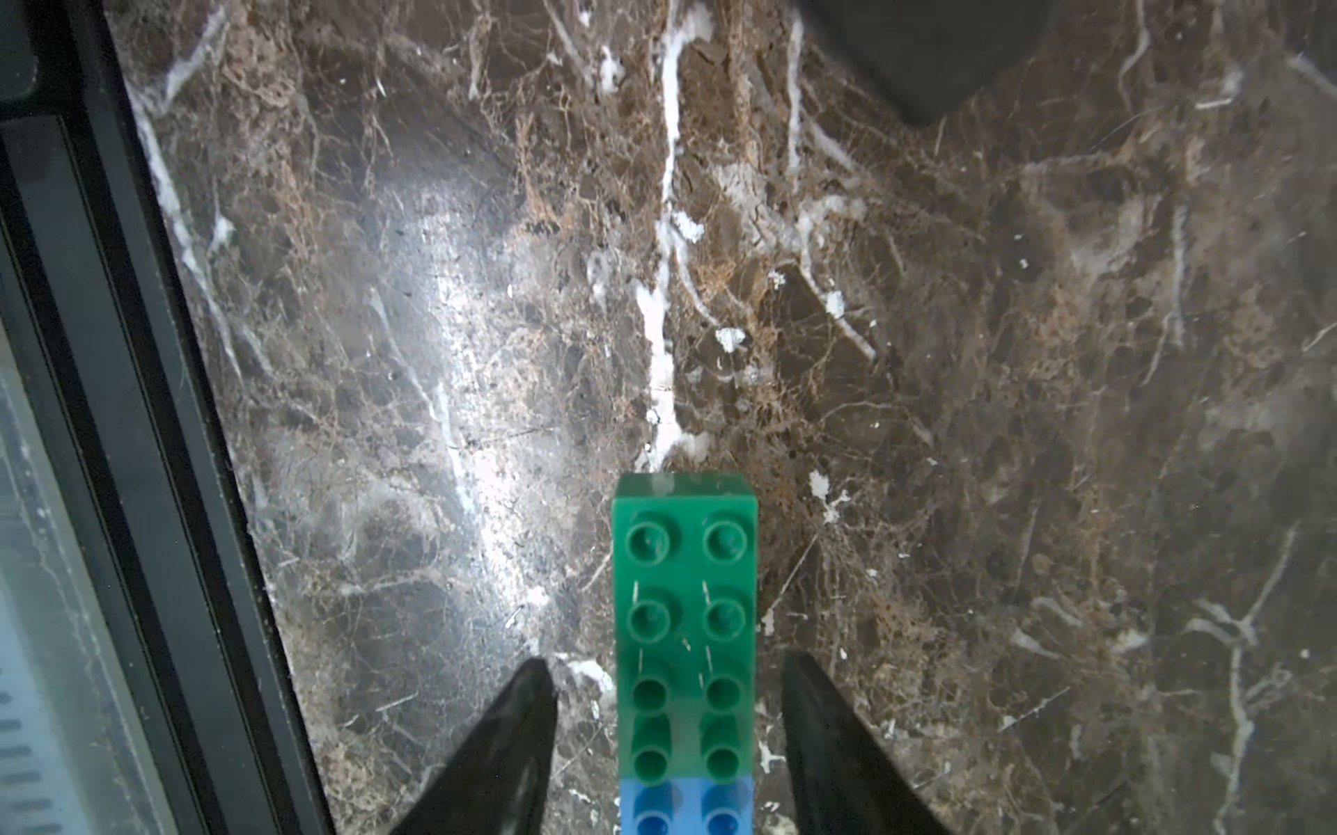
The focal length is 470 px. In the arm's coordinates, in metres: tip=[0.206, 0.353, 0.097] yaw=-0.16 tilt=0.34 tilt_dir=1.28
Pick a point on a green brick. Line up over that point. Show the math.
Green brick: at (684, 517)
Going straight down, the gripper lands at: (667, 662)
Offset right in the picture: about 0.003 m
Offset up in the picture: about 0.030 m
Picture right, in the arm's axes = (cos(yaw), sin(yaw)) = (cos(-0.16), sin(-0.16)) = (0.987, -0.159)
Picture up, in the arm's axes = (-sin(yaw), cos(yaw)) = (0.159, 0.987)
Move = offset right * picture right + offset up * picture up = 0.003 * (0.987, -0.159) + 0.030 * (0.159, 0.987) = (0.008, 0.029) m
Target = tip + move = (0.206, 0.353) + (0.008, 0.029) = (0.214, 0.382) m
Length of the move = sqrt(0.008^2 + 0.029^2) = 0.030 m
Lined up already (within 0.02 m)? 0.030 >= 0.02, so no
